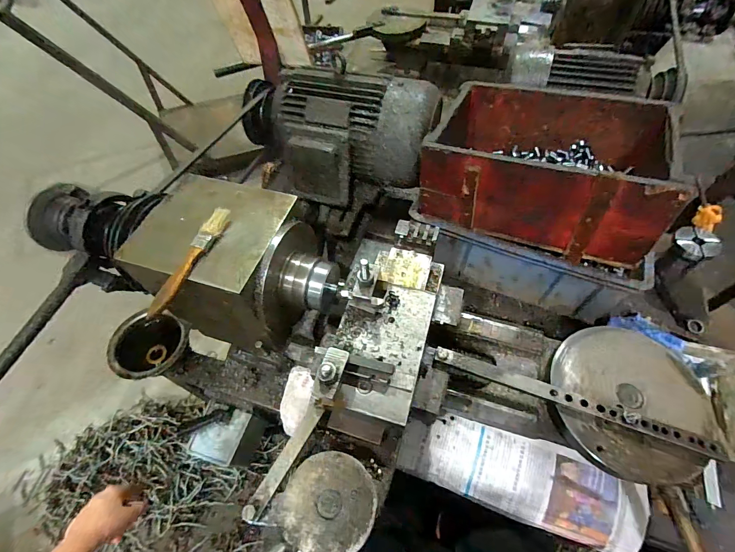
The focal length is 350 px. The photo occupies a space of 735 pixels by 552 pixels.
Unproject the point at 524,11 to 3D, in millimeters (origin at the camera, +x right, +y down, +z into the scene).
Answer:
(803, -1350, 1792)

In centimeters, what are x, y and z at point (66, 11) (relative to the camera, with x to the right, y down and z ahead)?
(-152.2, -133.9, 177.5)

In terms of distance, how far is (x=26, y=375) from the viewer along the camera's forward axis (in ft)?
4.251

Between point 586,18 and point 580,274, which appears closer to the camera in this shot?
point 580,274

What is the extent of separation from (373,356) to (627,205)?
0.399 m

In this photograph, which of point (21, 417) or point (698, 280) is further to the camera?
point (698, 280)

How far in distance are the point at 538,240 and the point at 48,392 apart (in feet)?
5.913

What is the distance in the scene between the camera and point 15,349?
0.450 metres

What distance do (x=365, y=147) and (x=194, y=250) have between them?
0.370 meters

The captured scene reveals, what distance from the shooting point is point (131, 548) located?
42.36 inches

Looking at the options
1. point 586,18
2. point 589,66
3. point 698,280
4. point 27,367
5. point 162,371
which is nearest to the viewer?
point 162,371

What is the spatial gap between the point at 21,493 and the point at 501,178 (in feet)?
5.838

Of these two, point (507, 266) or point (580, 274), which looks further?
point (507, 266)

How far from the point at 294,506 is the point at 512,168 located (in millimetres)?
522

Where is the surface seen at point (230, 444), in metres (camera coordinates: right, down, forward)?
(-0.247, 0.303, 0.632)

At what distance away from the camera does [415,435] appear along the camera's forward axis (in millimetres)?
543

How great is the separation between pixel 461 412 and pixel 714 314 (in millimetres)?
1537

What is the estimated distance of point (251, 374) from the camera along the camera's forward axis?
2.123 feet

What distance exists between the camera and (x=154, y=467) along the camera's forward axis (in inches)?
42.87

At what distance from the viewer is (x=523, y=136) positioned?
700 mm

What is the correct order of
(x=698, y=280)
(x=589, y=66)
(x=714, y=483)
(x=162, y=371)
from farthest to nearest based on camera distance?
(x=698, y=280) → (x=589, y=66) → (x=162, y=371) → (x=714, y=483)

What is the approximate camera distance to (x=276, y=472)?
397 mm

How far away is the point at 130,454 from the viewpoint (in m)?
1.115
